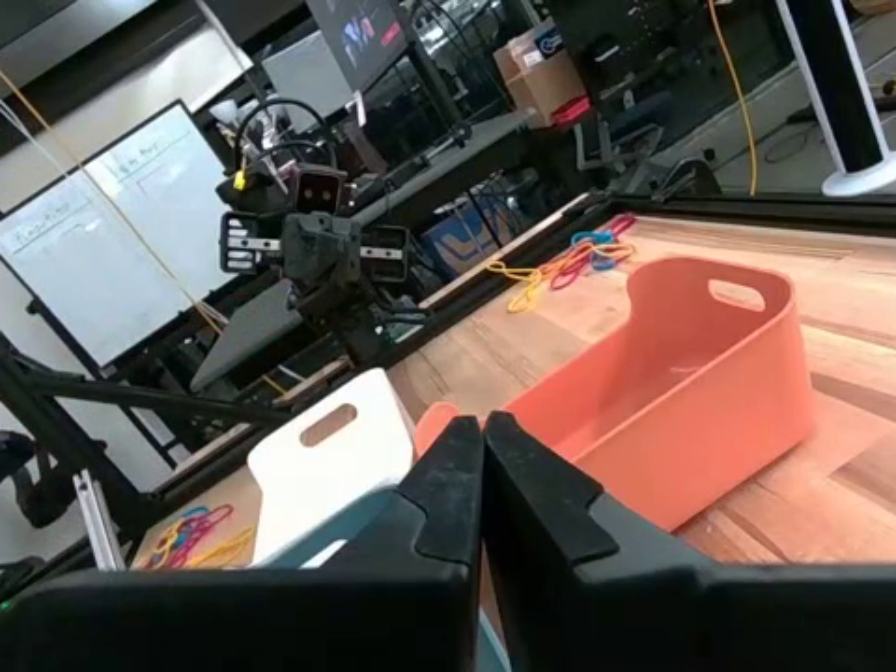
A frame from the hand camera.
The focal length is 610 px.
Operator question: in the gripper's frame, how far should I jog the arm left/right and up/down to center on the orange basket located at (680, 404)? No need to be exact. right by 10 cm; down by 7 cm
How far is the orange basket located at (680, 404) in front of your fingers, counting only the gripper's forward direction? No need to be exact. 15 cm
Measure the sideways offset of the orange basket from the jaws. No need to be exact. right by 10 cm
